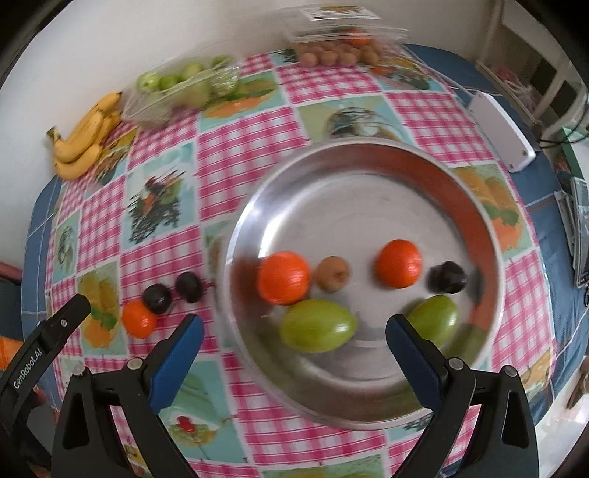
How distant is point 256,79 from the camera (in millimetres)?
267

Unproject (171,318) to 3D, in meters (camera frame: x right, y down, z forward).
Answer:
(-0.120, 0.065, 0.193)

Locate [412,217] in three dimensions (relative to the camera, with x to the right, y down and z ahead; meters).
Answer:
(0.110, -0.033, 0.187)

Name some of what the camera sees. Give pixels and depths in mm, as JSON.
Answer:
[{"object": "plum", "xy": [447, 276], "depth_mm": 153}, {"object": "tablecloth", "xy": [243, 147], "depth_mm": 228}, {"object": "brown fruit", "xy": [332, 274], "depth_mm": 161}]

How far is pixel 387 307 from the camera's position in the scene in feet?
0.564

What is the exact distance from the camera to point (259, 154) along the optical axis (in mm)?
223

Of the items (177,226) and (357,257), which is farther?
(177,226)

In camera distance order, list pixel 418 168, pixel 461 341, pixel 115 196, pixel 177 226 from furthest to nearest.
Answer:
pixel 115 196, pixel 177 226, pixel 418 168, pixel 461 341

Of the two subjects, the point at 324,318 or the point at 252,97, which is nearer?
the point at 324,318

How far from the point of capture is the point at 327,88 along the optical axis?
0.776 feet

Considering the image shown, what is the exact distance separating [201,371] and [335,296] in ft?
0.464

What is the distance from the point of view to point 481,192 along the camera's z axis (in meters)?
0.183

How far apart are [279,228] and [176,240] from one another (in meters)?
0.111

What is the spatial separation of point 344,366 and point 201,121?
328 millimetres

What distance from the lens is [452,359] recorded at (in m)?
0.064

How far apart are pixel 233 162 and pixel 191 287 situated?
138 mm

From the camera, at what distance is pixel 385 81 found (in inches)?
9.14

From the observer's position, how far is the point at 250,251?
0.181 metres
